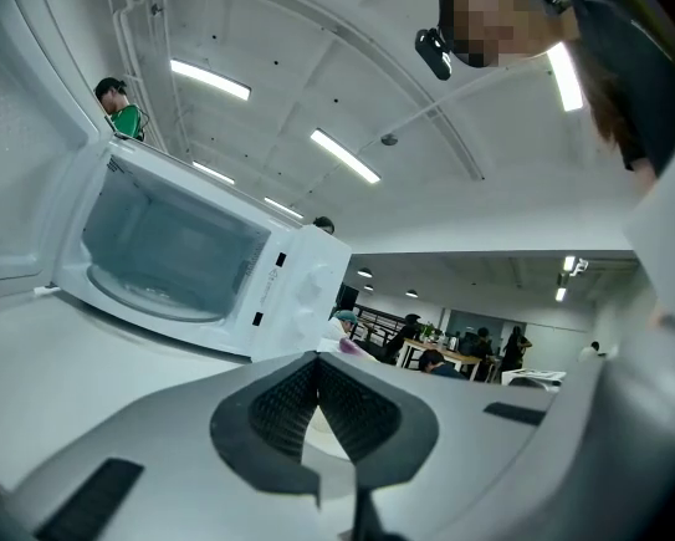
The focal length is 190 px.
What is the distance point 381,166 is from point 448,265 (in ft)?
10.277

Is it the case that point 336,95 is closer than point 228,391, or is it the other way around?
point 228,391

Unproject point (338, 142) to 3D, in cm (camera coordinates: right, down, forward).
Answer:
(5.2, -180.7, 231.9)

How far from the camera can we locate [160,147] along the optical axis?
2920 millimetres

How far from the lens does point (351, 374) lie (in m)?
0.083

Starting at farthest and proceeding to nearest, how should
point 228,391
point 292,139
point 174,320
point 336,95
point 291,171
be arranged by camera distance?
point 291,171 → point 292,139 → point 336,95 → point 174,320 → point 228,391

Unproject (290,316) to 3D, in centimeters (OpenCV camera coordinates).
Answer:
(-7.0, 7.0, 27.3)

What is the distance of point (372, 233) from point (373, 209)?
0.687 m

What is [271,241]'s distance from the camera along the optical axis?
28.0 cm

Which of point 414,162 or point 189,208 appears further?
point 414,162

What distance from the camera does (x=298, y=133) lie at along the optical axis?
10.450 feet

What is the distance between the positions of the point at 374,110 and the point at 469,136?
1464 millimetres

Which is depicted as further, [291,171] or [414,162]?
[291,171]

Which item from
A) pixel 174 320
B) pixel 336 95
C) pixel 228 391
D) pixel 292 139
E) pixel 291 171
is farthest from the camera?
pixel 291 171

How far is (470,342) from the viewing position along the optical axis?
2529 millimetres

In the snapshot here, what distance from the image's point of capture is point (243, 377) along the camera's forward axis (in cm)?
7.1

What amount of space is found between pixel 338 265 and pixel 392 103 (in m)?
3.141

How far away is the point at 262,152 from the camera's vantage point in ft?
13.104

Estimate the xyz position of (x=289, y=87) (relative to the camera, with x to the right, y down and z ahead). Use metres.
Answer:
(-0.714, -2.978, 2.195)

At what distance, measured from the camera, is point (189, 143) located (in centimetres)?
382.7

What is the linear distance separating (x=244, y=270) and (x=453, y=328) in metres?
6.446

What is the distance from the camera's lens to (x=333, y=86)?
2.086 m

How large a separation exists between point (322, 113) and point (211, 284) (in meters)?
3.527
